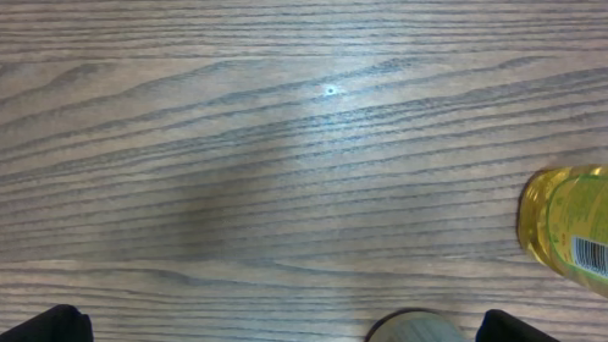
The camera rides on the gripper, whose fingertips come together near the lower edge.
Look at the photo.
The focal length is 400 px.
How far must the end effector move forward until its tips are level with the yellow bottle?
3.5 inches
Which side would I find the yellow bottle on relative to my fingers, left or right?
Right
